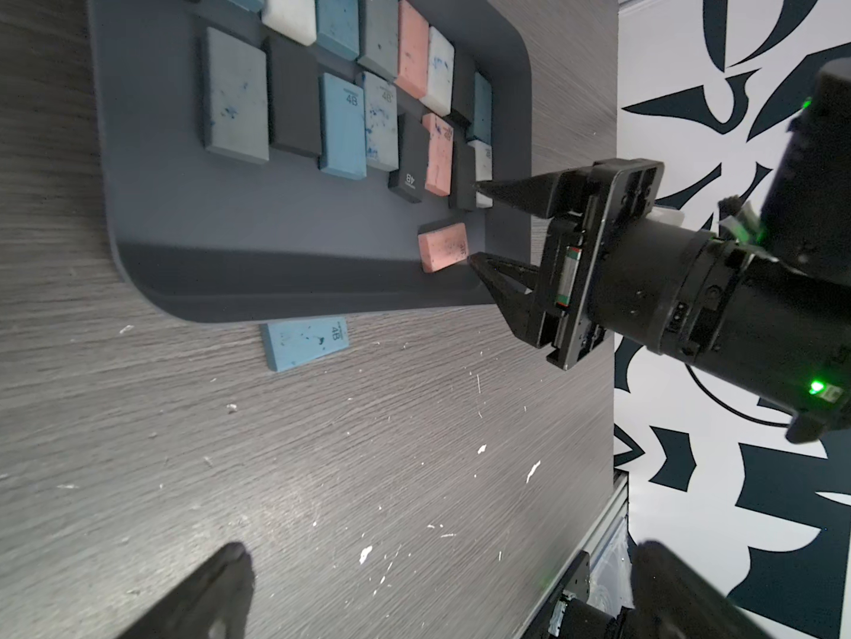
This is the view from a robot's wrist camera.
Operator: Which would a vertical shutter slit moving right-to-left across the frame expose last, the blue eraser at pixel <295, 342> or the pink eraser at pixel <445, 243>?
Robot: the blue eraser
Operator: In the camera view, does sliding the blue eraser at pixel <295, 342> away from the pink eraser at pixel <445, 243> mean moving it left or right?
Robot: left
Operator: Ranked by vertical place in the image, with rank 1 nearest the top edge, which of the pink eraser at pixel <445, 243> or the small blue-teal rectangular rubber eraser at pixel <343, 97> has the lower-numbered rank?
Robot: the small blue-teal rectangular rubber eraser
